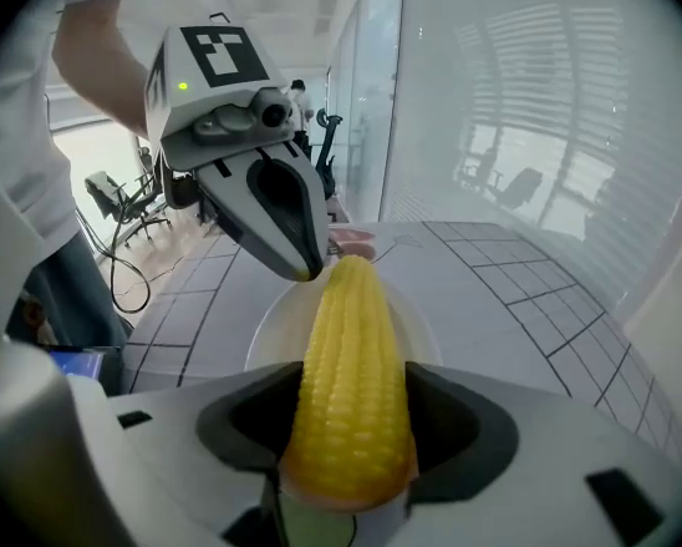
**is the white round plate at <273, 319> closer than 0.09 m to the camera
A) Yes
B) No**
B

**Which is nearer to the camera, would you say: the cob at <351, 369> or the spot at pixel <220, 280>?
A) the cob at <351, 369>
B) the spot at pixel <220, 280>**
A

**What depth would a depth sensor at the camera report for the spot at pixel <224, 267>?
A) 0.21 m
B) 0.06 m
C) 0.11 m**
A

